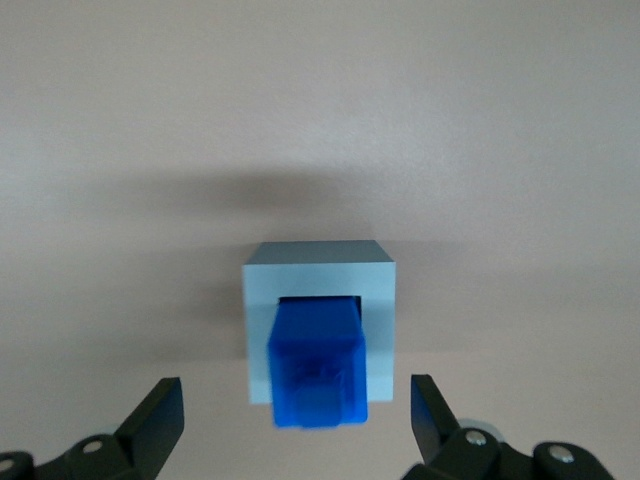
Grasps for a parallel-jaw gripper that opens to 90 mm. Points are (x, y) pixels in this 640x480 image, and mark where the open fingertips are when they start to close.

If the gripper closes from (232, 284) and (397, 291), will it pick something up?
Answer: No

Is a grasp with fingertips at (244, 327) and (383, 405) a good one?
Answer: Yes

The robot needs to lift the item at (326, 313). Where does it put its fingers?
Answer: [[229, 362], [403, 360]]

